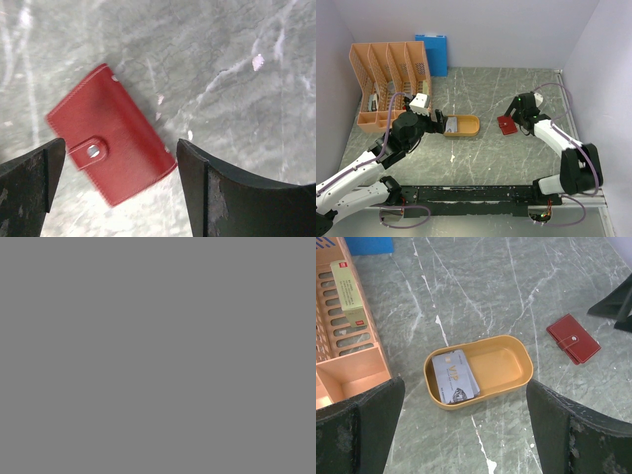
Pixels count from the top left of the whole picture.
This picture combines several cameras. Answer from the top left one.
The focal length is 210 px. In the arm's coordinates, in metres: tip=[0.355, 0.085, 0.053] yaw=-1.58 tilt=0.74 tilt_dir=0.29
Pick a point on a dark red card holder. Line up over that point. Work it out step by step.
Dark red card holder: at (113, 148)
Spot straight below the gripper: (130, 134)
Error right in the picture ≈ -0.015 m
Error up in the picture ≈ -0.013 m
Picture right, in the arm's axes = (cos(yaw), sin(yaw)) = (cos(-1.58), sin(-1.58)) = (-0.009, -1.000)
Picture up, in the arm's axes = (-sin(yaw), cos(yaw)) = (1.000, -0.009)
Move = error right × picture right + error up × picture up = -0.015 × (-0.009, -1.000) + (-0.013) × (1.000, -0.009) = (-0.013, 0.015) m
Goal = tip + move = (0.355, 0.085) + (-0.013, 0.015) = (0.342, 0.100) m
Length of the move = √((-0.013)² + 0.015²) = 0.01985 m
Lined up before the move (within 0.02 m)? 0.01985 < 0.02, so yes
